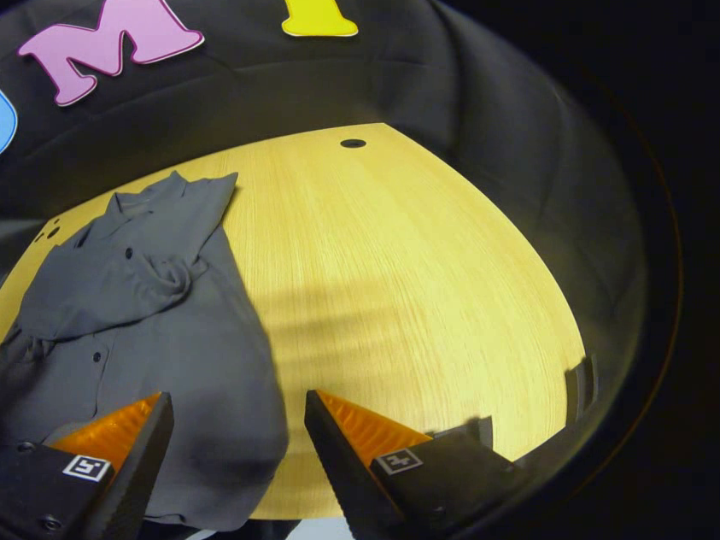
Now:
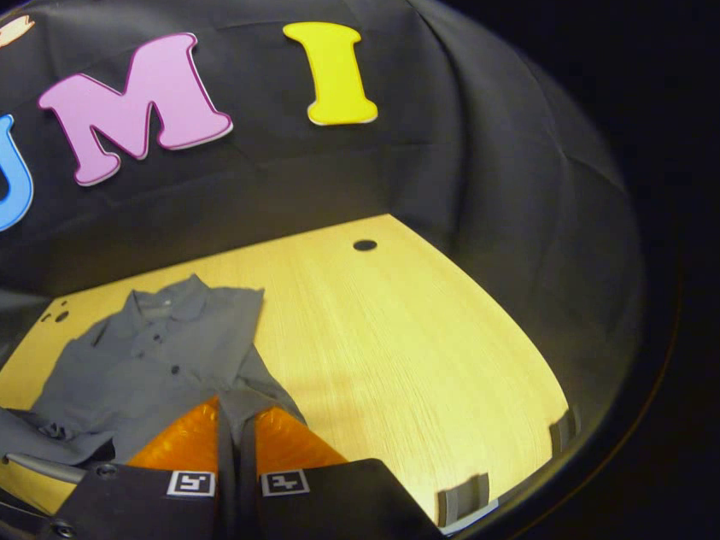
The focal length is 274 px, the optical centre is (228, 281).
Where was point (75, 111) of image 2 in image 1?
[52, 50]
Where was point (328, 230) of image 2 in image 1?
[316, 132]
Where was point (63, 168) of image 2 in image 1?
[44, 98]
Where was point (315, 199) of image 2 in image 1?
[300, 101]
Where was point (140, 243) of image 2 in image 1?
[124, 152]
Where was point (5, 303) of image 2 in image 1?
[1, 232]
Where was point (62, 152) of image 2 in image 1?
[43, 86]
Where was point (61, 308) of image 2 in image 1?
[54, 225]
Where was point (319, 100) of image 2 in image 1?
[293, 17]
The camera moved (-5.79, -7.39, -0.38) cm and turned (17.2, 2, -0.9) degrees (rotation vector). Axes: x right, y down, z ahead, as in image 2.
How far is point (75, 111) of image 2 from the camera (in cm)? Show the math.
In image 1: (52, 50)
Lens distortion: too large to triangulate
Estimated depth ≈ 38.8 cm
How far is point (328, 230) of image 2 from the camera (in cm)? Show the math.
In image 1: (316, 132)
Lens distortion: too large to triangulate
Estimated depth ≈ 64.1 cm
